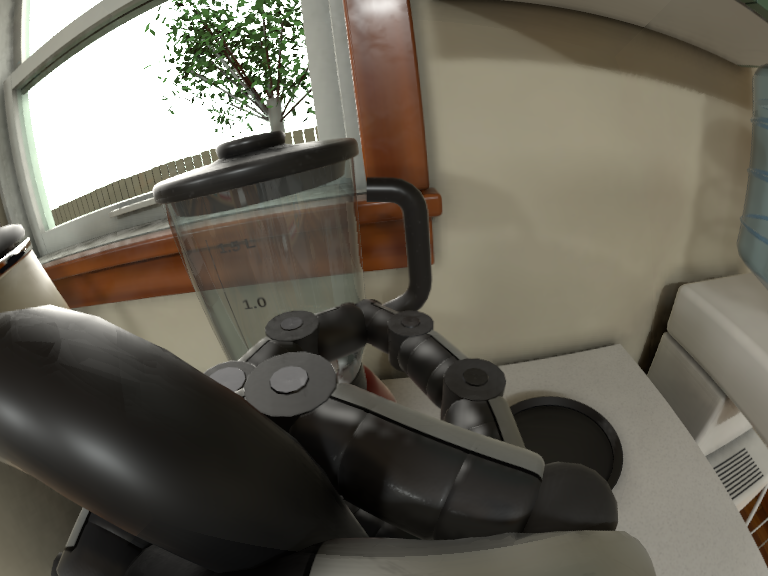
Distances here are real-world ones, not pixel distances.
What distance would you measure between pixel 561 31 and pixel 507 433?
1.551ft

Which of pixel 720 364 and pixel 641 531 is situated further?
pixel 720 364

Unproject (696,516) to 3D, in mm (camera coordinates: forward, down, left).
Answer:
(213, 268, -366)

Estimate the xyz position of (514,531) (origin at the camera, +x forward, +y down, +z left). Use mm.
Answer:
(34, 31, -17)

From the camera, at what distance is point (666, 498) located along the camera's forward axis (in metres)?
0.25

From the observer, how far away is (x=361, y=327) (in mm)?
122

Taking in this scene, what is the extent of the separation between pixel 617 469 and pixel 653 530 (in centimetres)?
9.4

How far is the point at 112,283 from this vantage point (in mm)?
444

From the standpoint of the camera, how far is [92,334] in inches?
1.08

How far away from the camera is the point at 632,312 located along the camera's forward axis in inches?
19.82

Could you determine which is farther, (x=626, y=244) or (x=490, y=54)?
(x=626, y=244)

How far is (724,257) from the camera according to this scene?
1.480 ft

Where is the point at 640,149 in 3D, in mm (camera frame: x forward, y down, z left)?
(373, -203, -375)

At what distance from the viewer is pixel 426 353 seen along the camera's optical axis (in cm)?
10.2

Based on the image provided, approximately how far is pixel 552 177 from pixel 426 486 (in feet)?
1.50

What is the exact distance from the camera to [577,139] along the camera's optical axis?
37.5 centimetres

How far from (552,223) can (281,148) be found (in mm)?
380

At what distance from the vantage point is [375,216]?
0.38 metres

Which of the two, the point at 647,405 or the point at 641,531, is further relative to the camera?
the point at 647,405

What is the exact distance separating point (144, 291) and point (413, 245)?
45.5 centimetres

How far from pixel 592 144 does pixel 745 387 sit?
41.5 centimetres

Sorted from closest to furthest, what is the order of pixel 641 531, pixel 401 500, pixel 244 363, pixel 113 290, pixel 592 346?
pixel 401 500 → pixel 244 363 → pixel 641 531 → pixel 113 290 → pixel 592 346

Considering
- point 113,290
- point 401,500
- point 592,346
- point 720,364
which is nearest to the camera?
point 401,500
